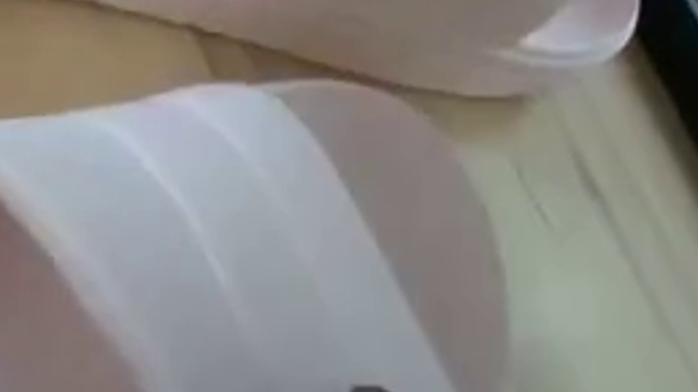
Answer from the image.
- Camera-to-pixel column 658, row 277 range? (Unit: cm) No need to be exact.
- 27 cm.
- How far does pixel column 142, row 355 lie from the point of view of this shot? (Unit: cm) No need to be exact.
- 9 cm.
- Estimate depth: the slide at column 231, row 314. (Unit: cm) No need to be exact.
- 10 cm.
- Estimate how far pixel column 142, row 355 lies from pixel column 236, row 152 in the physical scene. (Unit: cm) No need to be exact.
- 4 cm.
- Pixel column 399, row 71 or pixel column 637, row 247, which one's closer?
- Pixel column 399, row 71.
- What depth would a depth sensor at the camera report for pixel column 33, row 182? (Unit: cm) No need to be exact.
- 9 cm.
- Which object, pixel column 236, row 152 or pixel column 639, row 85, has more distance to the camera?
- Pixel column 639, row 85.
